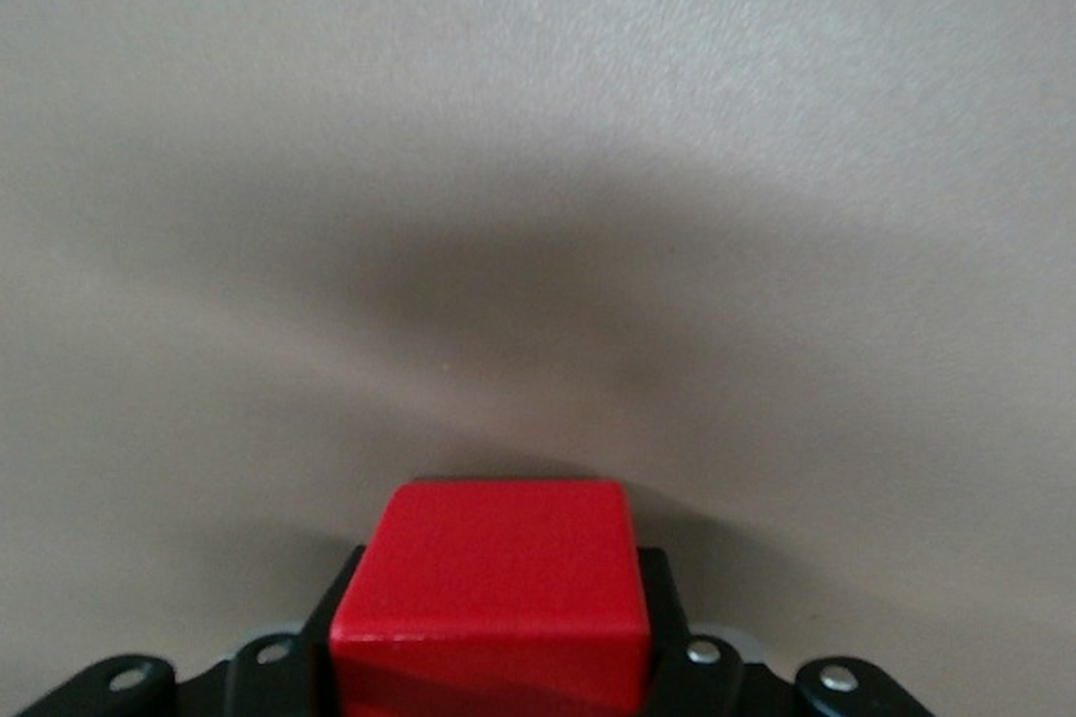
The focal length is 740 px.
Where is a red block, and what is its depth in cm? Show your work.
Location: (491, 628)
Edge pixels: (335, 619), (647, 619)
Apparent size = 647 - 335 = 312 px
Actual size ≈ 4.9 cm
Depth = focal length · actual size / apparent size = 740 · 4.9 / 312 = 11.6 cm
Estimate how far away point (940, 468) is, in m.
0.146
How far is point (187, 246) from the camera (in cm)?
14.6
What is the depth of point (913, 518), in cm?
14.9
